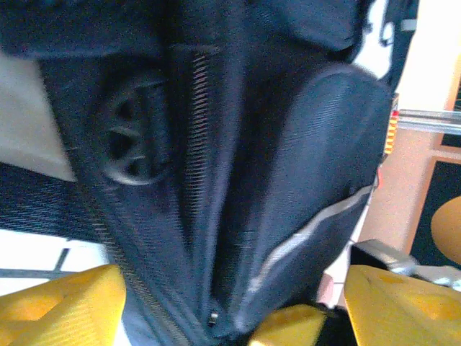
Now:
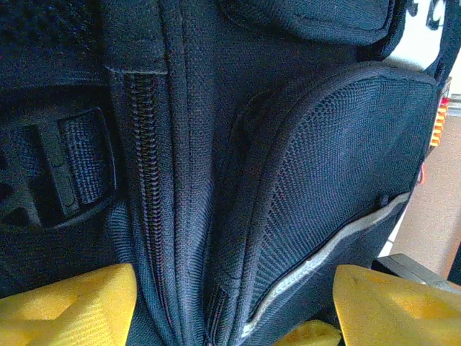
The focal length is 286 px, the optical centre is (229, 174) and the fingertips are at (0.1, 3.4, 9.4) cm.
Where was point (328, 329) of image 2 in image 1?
[312, 311]
